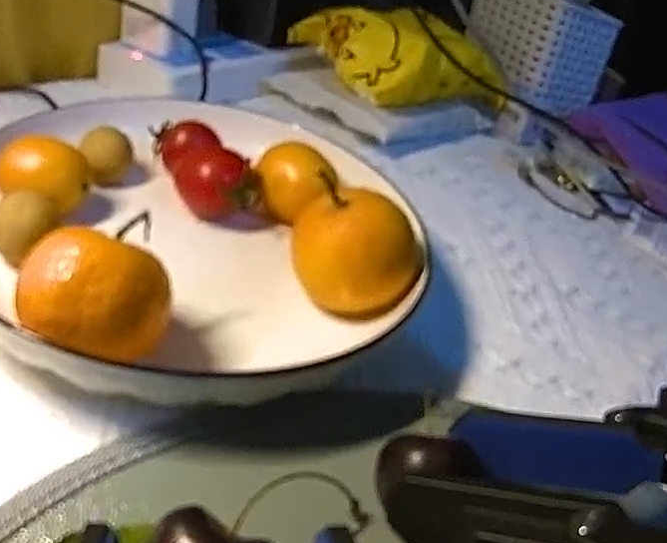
How far away does the point at (209,93) sit from the point where this was shot? 13.5 inches.
Depth estimate for the point at (572,507), please. 4.0 inches.
distance the point at (572,507) and the point at (517,124) 14.4 inches.
What depth does the camera see the point at (27,311) at? 5.4 inches.
In terms of distance to the camera, which is greater: the point at (335,304) or the point at (517,124)? The point at (517,124).
How far away does the point at (57,189) sit from the point where this was shot? 7.8 inches.
What is the depth value of the point at (546,56)? 17.0 inches.
